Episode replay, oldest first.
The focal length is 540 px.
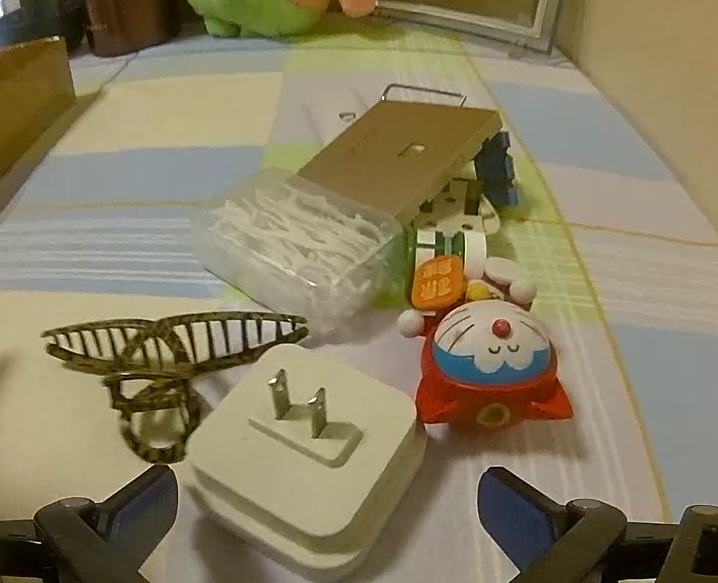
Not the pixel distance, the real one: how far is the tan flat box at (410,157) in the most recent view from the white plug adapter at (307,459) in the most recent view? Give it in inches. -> 6.5 inches or so.
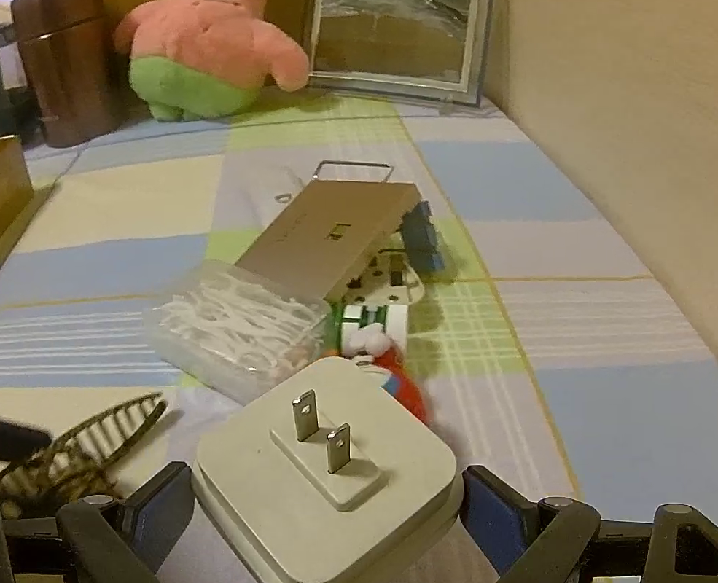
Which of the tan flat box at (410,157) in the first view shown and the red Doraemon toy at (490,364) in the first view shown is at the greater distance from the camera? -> It's the tan flat box.
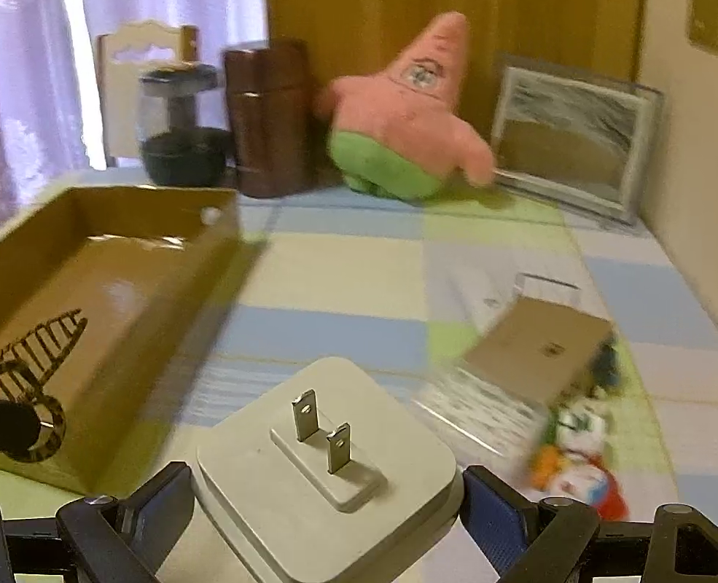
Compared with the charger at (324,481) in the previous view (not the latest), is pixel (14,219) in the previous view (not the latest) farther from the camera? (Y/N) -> Y
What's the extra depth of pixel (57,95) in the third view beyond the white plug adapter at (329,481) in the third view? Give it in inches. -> My estimate is 55.5 inches.
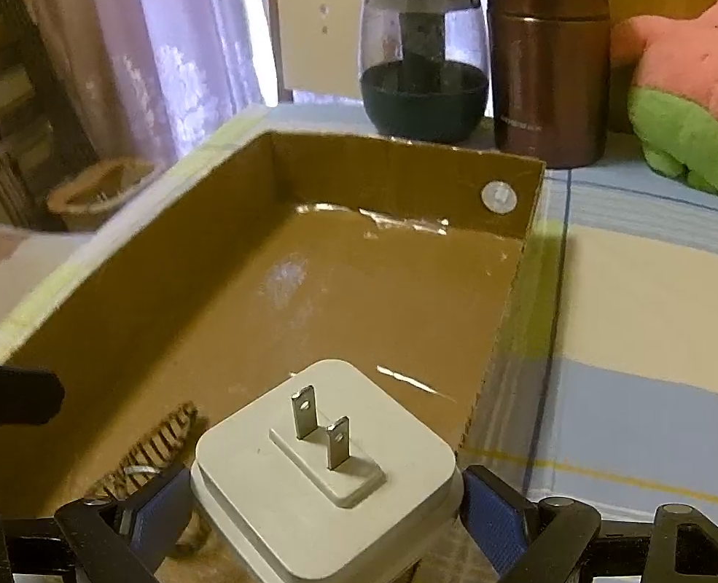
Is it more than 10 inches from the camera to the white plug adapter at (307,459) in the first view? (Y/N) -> N
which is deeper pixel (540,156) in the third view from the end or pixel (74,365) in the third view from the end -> Pixel (540,156) in the third view from the end is farther.
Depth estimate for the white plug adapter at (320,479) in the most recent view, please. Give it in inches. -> 4.5 inches.
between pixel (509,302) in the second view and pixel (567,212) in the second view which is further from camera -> The farther one is pixel (567,212) in the second view.
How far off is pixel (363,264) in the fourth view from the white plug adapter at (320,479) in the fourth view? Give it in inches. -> Close to 10.2 inches.
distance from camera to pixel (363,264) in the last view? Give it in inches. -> 14.4 inches from the camera.
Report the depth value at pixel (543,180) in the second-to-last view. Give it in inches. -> 25.9 inches from the camera.
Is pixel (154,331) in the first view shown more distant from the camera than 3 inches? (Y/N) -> Y
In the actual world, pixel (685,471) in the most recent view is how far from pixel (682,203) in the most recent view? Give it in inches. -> I'd say 10.7 inches.
